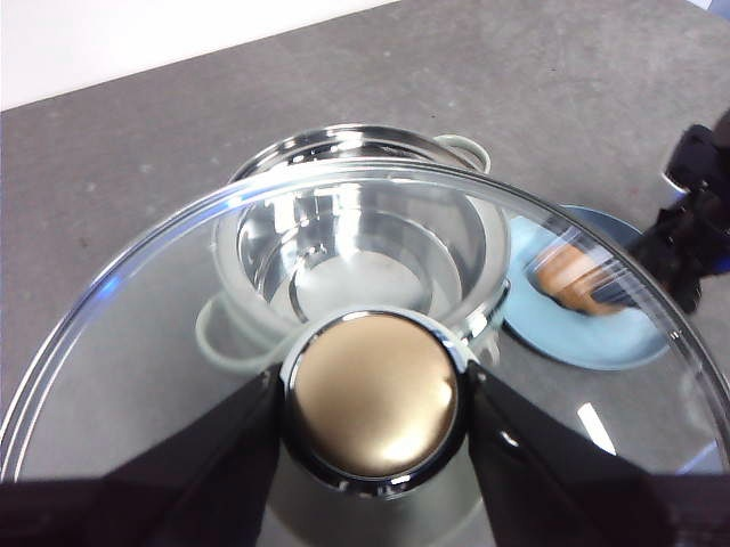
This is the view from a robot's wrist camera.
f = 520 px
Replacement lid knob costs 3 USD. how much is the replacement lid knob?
The replacement lid knob costs 3 USD.

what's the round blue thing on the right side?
It's a blue plate.

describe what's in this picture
A black gripper holds a clear glass lid by its knob near a shiny metal pot on a dark grey surface, with a blue plate carrying an orange-brown item off to the right.

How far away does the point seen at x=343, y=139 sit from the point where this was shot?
Approximately 48.4 centimetres.

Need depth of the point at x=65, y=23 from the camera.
Depth: 66.0 centimetres.

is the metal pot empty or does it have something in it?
The pot looks empty.

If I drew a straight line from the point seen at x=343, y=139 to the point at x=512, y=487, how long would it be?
Close to 42.6 centimetres.

